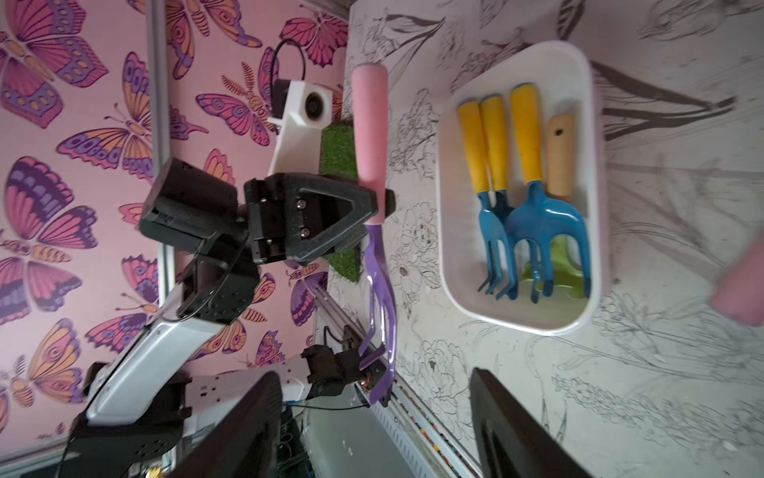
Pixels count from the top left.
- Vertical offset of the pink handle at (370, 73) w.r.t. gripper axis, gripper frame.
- About 9.6 cm up.
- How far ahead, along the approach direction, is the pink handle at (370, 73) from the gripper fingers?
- About 12.4 cm.
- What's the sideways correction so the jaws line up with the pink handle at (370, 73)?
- Approximately 0.5 cm left.
